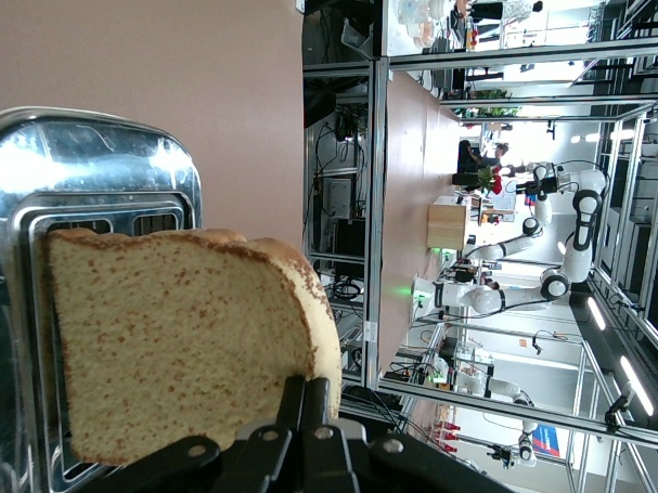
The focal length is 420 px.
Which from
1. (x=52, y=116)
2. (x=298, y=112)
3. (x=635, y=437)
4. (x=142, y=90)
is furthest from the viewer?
(x=635, y=437)

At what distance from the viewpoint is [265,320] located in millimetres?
158

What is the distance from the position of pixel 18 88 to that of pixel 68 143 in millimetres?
208

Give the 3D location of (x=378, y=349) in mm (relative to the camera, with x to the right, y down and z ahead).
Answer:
(190, 393, 1598)

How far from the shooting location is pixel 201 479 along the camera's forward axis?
0.344 feet

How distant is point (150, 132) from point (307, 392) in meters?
0.19

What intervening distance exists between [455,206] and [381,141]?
3.680 ft

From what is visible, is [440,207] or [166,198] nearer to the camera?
[166,198]

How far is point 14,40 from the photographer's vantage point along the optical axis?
342 mm

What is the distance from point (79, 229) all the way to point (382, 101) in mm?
1287

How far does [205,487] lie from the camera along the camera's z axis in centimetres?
10.5

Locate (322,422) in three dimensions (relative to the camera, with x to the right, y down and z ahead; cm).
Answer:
(-0.2, 5.3, 12.7)

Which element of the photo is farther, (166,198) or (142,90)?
(142,90)

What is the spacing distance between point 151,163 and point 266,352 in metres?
0.15

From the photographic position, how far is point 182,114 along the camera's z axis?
525 millimetres

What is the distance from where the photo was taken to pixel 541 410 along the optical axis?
139.3cm

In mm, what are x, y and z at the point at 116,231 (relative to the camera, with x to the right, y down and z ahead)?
(-120, -9, 238)

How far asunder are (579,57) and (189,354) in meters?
1.42

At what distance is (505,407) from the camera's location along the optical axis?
1426 millimetres

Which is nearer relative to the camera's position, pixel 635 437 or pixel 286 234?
pixel 286 234

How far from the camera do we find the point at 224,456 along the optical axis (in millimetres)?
113

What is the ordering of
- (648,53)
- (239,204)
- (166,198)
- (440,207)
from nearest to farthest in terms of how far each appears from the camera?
(166,198)
(239,204)
(648,53)
(440,207)

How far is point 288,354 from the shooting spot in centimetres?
15.6
